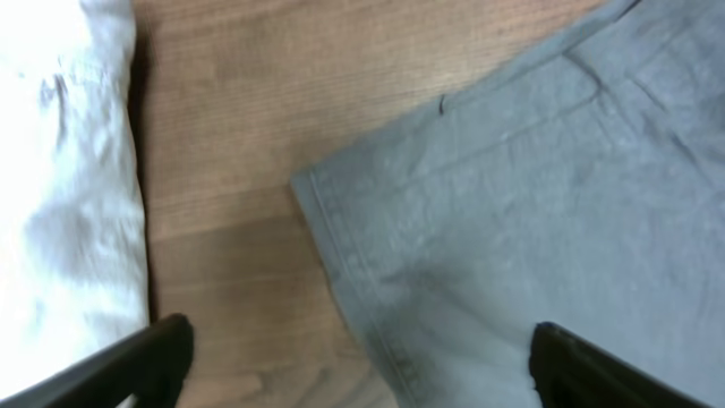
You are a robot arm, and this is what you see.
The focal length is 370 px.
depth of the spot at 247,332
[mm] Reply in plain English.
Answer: The distance from the camera to the spot at 247,332 is 213 mm.
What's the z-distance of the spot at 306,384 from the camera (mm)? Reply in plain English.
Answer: Measured from the camera, the spot at 306,384 is 210 mm away.
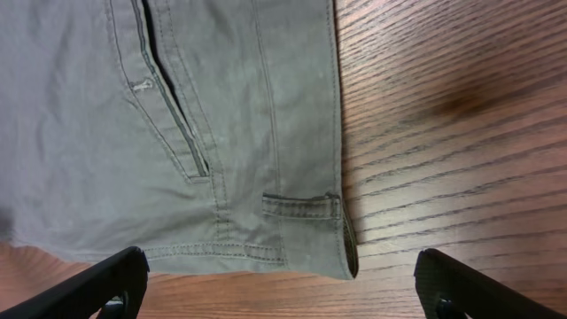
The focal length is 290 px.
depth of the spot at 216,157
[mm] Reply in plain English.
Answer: The distance from the camera to the spot at 216,157 is 196 mm.
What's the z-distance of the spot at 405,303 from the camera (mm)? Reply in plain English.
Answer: Measured from the camera, the spot at 405,303 is 181 mm away.
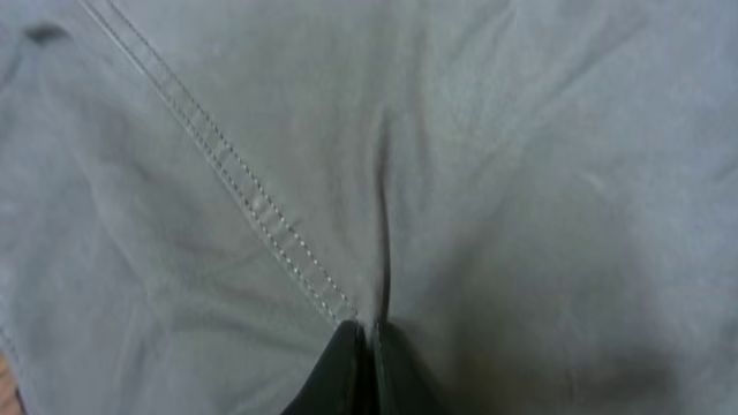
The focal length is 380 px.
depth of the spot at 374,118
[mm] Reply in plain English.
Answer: The distance from the camera to the spot at 374,118 is 129 mm.
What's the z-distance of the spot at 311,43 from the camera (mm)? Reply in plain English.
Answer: Measured from the camera, the spot at 311,43 is 139 mm away.
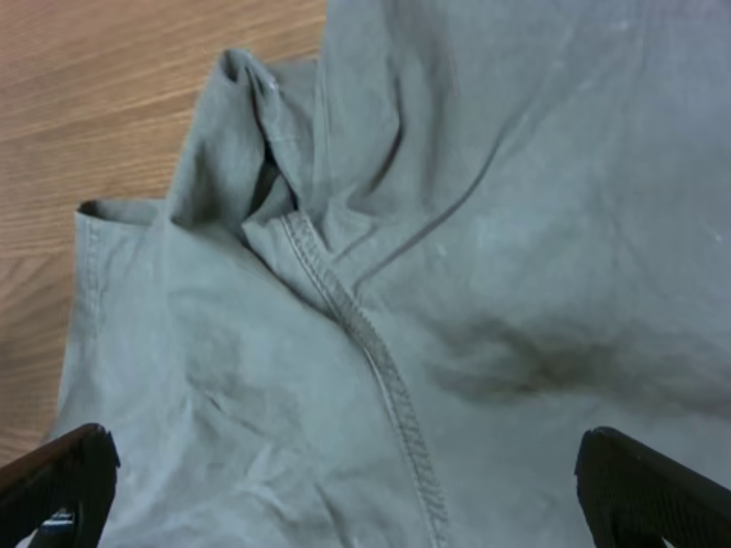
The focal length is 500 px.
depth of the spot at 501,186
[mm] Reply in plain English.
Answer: The distance from the camera to the spot at 501,186 is 231 mm.
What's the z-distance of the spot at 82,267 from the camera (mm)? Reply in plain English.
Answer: Measured from the camera, the spot at 82,267 is 320 mm away.
